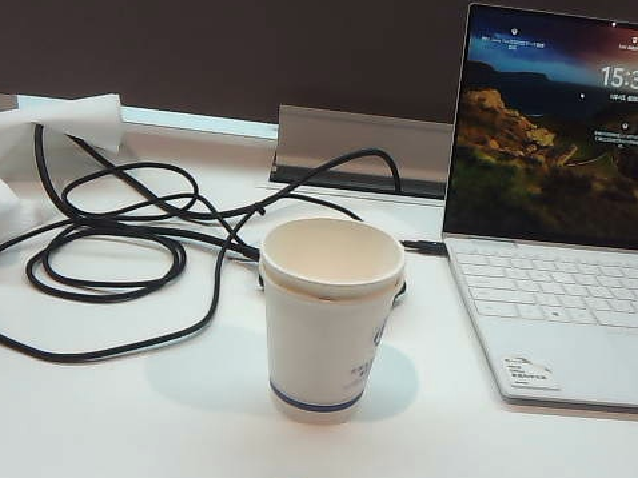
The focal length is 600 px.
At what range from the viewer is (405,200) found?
61.6 cm

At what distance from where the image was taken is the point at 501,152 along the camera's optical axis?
53.2 centimetres

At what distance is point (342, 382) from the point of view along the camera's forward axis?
30.9cm

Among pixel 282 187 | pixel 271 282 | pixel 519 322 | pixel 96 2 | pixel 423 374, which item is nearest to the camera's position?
pixel 271 282

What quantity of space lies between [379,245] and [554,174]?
283mm

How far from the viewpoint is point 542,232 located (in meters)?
0.540

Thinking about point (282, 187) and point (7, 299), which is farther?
point (282, 187)

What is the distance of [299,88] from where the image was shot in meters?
0.710

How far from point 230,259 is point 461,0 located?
40.0cm

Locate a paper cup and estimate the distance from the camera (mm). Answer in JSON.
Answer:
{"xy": [330, 318], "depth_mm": 283}

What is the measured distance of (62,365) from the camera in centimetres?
34.9

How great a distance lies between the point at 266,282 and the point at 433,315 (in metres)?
0.179

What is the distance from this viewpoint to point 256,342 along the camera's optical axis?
38.3 cm

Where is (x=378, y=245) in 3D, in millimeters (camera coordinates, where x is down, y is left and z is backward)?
(3, -32, -323)

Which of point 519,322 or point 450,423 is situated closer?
point 450,423

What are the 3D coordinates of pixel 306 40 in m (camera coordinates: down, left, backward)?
(-0.220, 0.014, -0.686)

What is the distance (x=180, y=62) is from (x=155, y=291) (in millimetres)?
365

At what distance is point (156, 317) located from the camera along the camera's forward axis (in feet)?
1.309
